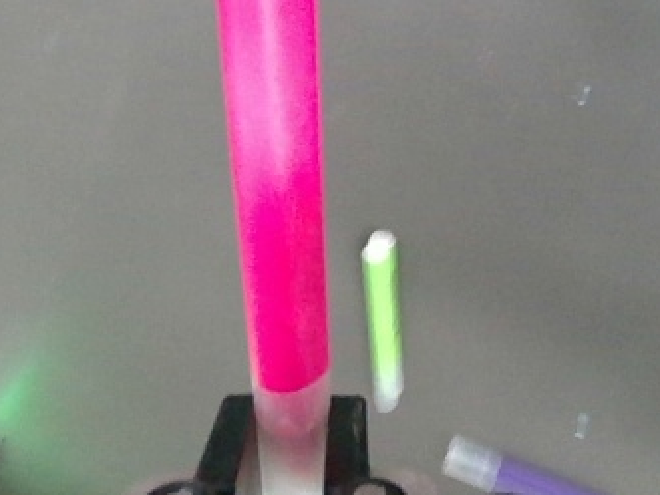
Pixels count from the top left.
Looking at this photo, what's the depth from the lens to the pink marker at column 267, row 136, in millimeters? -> 121
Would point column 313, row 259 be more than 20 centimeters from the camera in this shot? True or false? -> false
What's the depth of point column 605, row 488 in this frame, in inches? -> 22
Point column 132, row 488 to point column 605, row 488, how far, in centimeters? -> 38
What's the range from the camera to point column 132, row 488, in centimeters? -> 67
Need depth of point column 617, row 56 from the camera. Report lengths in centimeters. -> 35
